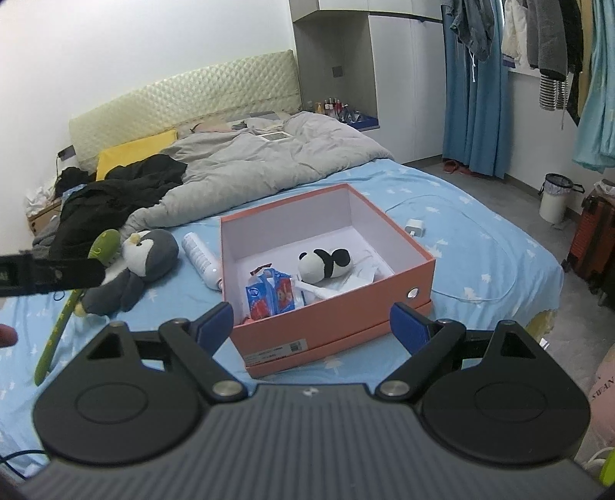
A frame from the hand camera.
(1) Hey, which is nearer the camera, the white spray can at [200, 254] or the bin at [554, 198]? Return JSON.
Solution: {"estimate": "white spray can"}
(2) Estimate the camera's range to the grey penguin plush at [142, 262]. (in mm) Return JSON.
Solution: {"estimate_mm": 577}
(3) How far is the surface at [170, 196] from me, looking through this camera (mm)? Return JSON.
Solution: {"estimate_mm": 825}
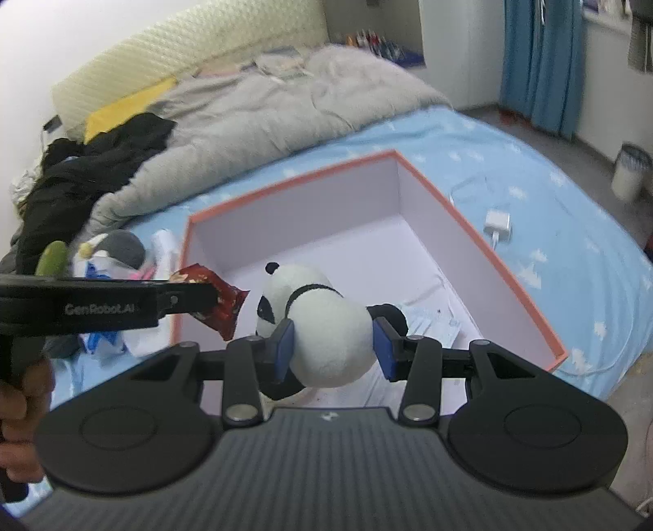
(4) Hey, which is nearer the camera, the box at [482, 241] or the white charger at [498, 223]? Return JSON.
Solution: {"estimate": "box"}
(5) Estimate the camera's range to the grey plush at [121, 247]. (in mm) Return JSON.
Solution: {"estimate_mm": 421}
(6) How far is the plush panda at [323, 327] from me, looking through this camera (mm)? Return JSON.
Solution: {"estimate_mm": 129}
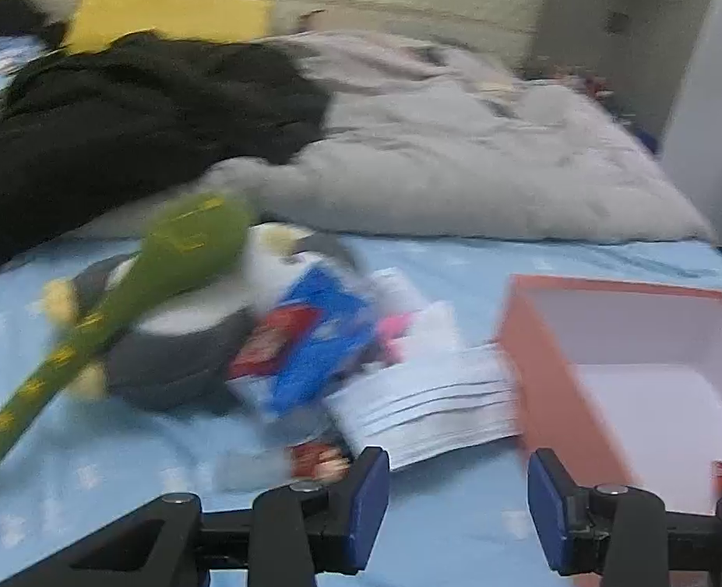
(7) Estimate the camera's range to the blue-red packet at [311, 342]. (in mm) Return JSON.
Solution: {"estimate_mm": 522}
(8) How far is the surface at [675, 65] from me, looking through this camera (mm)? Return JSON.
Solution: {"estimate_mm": 1781}
